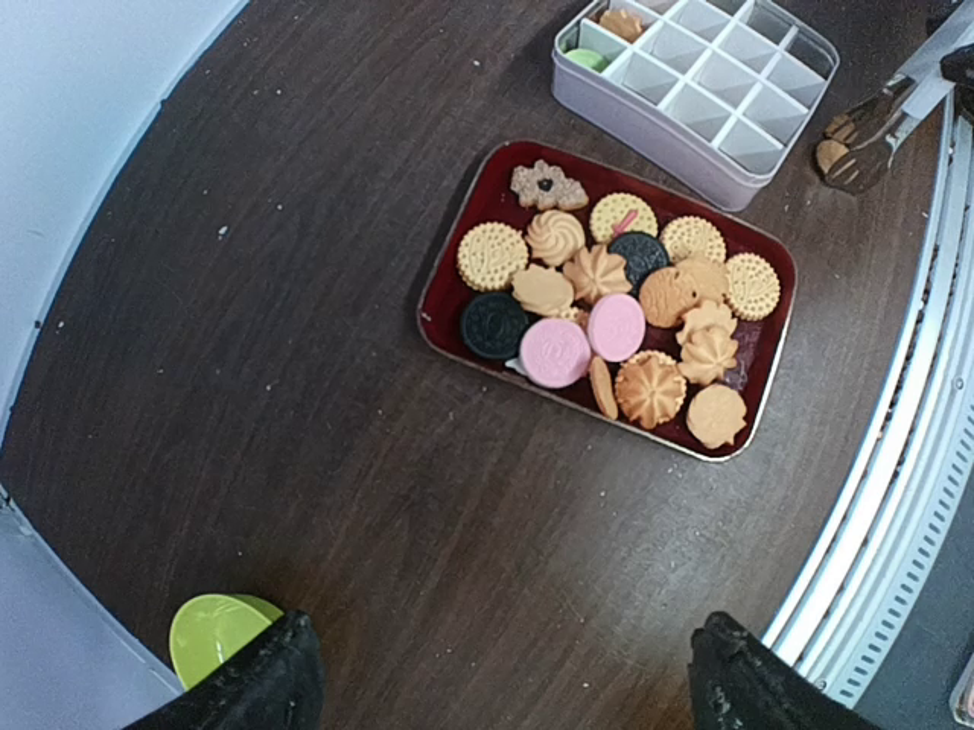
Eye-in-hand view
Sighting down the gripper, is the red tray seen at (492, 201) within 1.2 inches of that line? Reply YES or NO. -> NO
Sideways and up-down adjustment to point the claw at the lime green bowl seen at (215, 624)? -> Left 8.6 inches and down 8.4 inches
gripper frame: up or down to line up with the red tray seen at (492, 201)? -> Up
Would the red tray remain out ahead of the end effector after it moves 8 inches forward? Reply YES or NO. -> YES
